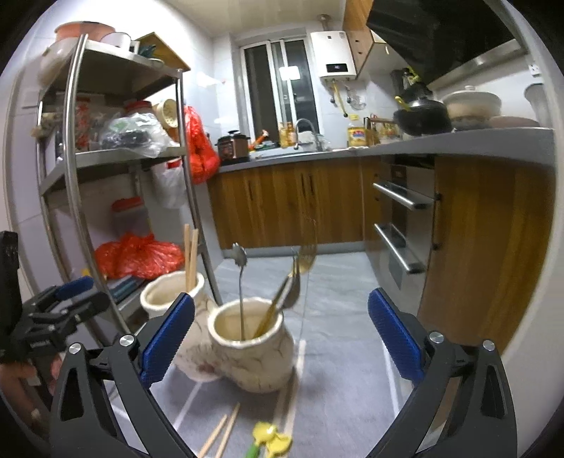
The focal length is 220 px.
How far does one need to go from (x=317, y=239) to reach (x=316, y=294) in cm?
54.7

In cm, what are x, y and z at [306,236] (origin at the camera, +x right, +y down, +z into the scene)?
(18.5, 2.9, 170.1)

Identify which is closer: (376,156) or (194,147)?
(376,156)

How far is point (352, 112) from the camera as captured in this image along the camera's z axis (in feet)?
5.829

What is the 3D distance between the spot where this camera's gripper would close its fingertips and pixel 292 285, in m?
0.090

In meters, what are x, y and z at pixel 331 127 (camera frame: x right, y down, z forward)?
(0.469, -1.021, 1.883)

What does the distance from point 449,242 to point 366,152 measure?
84.9 centimetres

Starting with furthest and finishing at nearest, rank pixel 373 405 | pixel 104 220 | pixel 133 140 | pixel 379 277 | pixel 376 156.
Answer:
pixel 379 277 → pixel 376 156 → pixel 104 220 → pixel 133 140 → pixel 373 405

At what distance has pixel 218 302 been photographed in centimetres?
103.7

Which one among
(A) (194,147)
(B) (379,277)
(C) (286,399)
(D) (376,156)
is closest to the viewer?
(C) (286,399)

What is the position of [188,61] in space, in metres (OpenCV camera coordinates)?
(-0.799, -1.455, 1.281)

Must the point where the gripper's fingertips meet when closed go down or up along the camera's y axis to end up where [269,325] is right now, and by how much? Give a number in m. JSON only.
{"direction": "down", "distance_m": 0.064}

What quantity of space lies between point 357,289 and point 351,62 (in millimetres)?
1942

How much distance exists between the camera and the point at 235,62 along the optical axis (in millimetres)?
1732

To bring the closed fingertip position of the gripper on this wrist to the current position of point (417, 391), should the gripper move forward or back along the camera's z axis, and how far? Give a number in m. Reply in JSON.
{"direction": "back", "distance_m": 0.089}

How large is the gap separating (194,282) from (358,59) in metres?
2.022

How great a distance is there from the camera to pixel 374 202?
47.21 inches

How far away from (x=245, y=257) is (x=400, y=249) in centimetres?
69.8

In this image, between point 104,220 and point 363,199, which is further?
point 363,199

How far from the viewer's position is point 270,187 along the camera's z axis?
5.279ft

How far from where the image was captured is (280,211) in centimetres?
166.2

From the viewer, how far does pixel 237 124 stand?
188.5 cm

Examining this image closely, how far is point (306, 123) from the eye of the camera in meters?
1.937

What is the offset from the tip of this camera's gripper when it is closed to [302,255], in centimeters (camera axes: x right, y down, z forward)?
(2.0, -1.3, 9.7)

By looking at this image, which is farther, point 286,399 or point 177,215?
point 177,215

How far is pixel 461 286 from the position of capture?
13.45 inches
